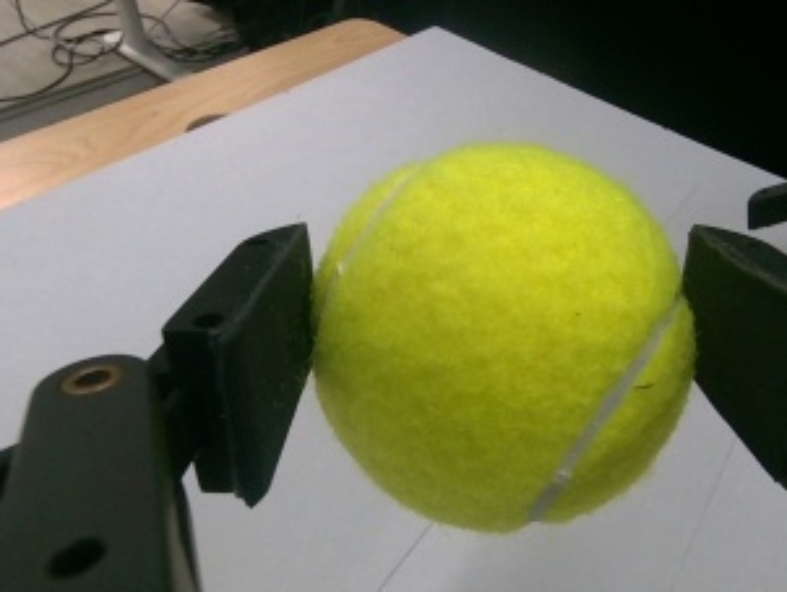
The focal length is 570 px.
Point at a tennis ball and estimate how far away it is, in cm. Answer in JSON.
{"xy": [504, 340], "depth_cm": 8.6}
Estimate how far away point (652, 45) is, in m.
0.884
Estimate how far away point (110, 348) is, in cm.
26.4
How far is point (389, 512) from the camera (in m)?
0.231
